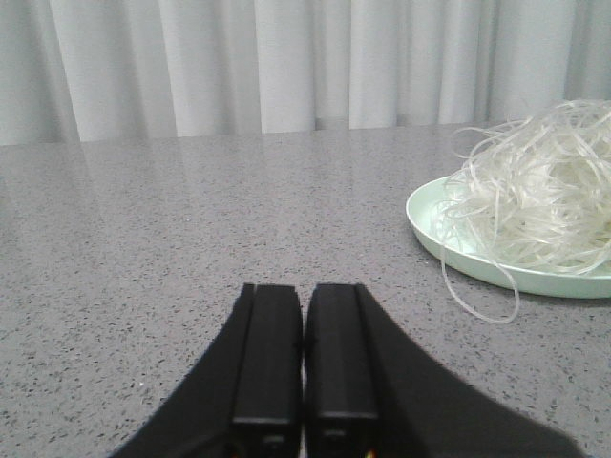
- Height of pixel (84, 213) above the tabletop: 0.0 centimetres.
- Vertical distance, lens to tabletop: 16.4 centimetres.
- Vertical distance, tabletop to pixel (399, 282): 0.0 centimetres.
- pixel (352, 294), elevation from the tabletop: 10.3 centimetres.
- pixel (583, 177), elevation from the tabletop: 6.1 centimetres.
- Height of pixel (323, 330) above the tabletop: 10.5 centimetres.
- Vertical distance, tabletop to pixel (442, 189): 1.5 centimetres.
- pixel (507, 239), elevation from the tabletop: 2.3 centimetres.
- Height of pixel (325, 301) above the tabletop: 10.4 centimetres.
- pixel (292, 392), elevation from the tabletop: 10.6 centimetres.
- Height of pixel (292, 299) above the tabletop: 10.5 centimetres.
